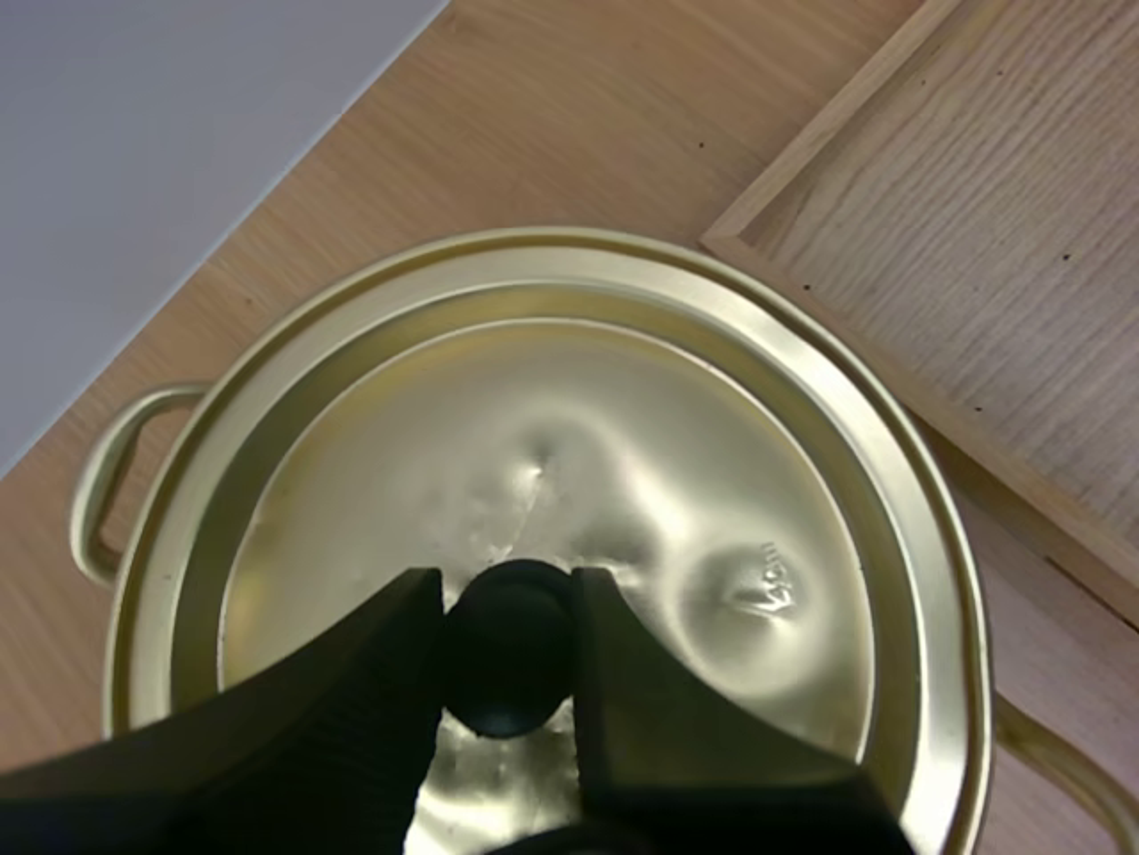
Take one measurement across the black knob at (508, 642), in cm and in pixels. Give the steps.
Real size ~ 2.9 cm
Edges: (508, 561), (508, 738)
Size in the image = 738 - 561 = 177 px
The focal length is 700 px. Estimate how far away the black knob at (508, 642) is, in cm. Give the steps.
Distance from the camera = focal length * real size / size in the image = 700 * 2.9 / 177 = 11.5 cm
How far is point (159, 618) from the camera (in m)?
0.142
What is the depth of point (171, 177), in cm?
27.4
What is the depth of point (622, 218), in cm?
23.7
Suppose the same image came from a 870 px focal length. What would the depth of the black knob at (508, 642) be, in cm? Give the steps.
Distance from the camera = focal length * real size / size in the image = 870 * 2.9 / 177 = 14.3 cm
